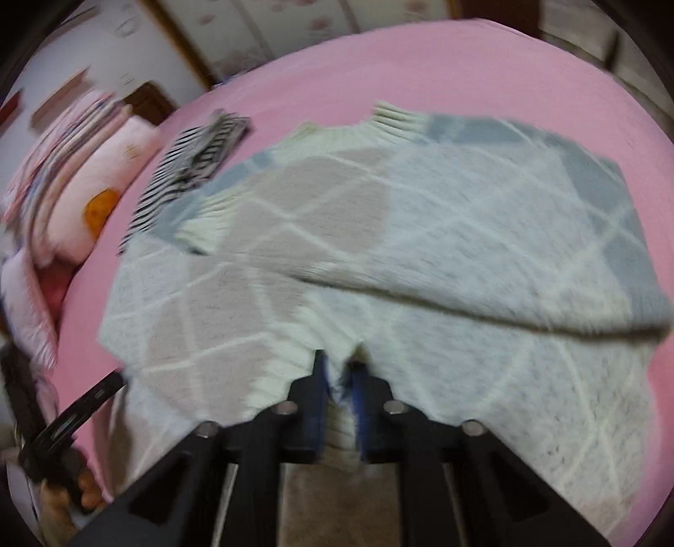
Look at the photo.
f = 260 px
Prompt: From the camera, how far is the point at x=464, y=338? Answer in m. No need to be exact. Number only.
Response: 0.12

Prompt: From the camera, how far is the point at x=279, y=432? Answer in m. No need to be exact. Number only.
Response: 0.07

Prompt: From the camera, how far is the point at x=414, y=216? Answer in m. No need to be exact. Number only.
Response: 0.15

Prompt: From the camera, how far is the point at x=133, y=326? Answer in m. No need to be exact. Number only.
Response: 0.20

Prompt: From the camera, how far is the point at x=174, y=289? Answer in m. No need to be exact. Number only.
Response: 0.20

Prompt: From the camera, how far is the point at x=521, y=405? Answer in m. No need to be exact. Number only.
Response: 0.09

